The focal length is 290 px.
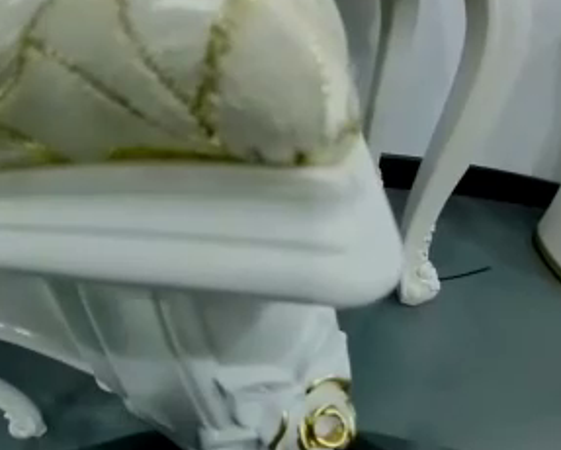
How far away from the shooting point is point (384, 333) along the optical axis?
463 mm

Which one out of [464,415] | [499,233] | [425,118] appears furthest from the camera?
[499,233]

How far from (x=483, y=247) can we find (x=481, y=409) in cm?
38.9

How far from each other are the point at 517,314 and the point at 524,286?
0.309 ft

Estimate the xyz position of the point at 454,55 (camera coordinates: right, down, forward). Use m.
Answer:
(0.313, -0.319, 0.492)

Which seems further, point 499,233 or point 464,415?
point 499,233

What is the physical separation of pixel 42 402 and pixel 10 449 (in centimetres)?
8.8

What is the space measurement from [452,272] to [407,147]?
0.28 metres

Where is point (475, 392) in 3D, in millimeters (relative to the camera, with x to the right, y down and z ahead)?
(330, 255, 389)

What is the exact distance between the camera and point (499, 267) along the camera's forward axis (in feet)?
1.96

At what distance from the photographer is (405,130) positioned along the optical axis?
588 mm

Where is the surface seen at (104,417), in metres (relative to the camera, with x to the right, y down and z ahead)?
(-0.243, 0.255, 0.306)

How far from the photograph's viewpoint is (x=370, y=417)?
351mm

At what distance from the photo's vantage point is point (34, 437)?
0.26 metres

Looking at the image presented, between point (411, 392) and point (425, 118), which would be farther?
point (425, 118)

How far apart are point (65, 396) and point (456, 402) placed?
0.61m

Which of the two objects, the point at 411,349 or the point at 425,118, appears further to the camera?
the point at 425,118

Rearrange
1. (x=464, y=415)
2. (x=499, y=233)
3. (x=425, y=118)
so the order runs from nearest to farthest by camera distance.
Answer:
1. (x=464, y=415)
2. (x=425, y=118)
3. (x=499, y=233)

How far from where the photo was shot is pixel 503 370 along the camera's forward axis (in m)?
0.42

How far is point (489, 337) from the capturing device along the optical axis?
47.1cm

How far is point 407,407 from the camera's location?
36.6 cm

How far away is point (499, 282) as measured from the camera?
22.37 inches

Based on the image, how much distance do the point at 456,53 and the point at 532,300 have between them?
523 millimetres
